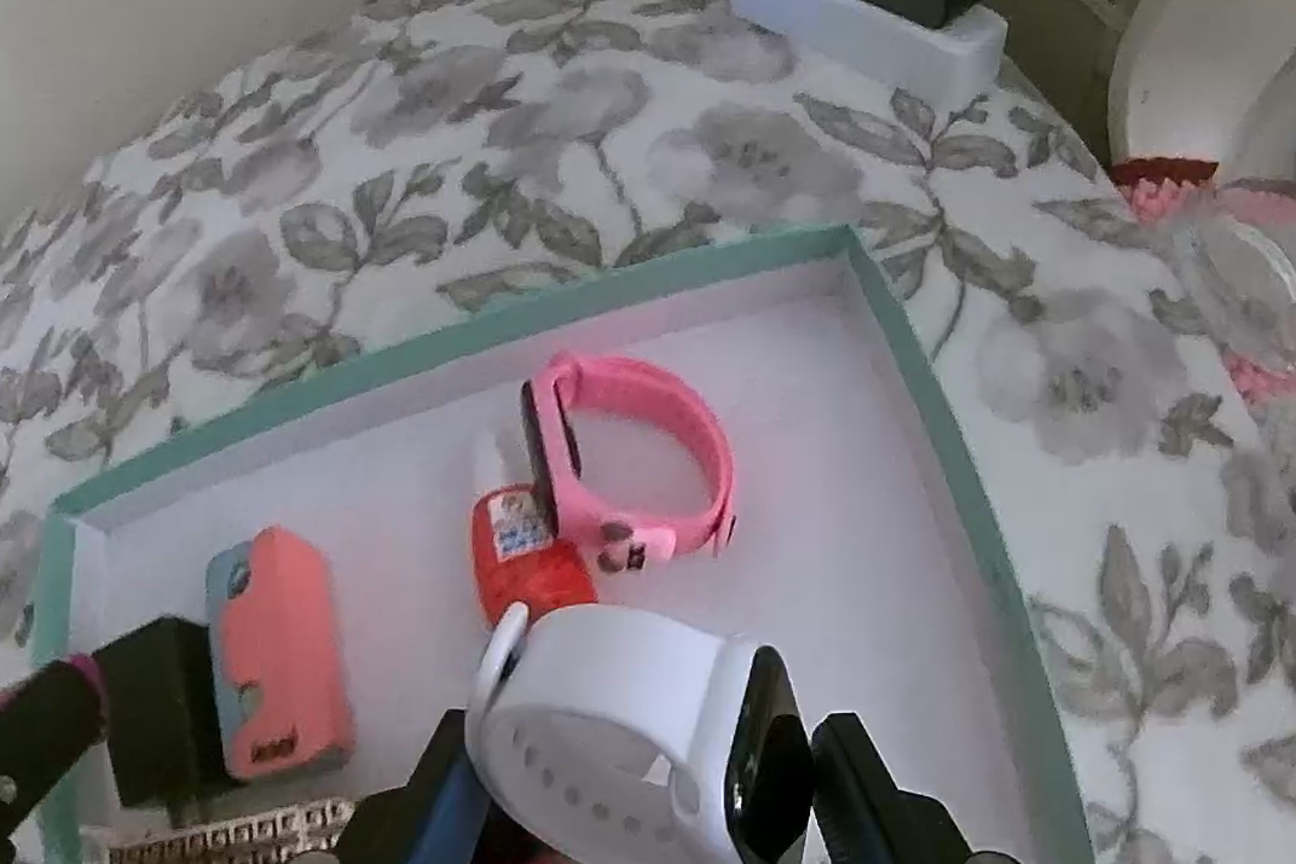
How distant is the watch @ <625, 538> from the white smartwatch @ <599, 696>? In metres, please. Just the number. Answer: 0.079
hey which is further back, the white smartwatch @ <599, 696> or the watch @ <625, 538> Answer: watch
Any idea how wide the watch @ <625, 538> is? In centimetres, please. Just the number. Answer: 4.8
